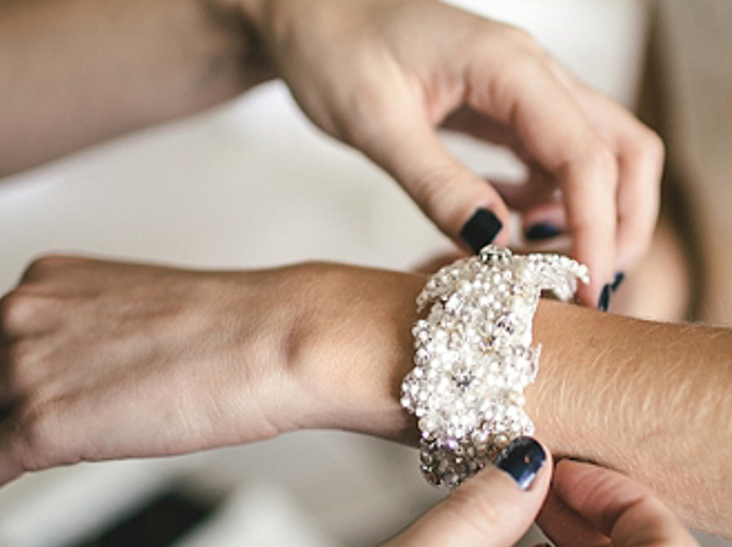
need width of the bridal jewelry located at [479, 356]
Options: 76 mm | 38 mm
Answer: 38 mm
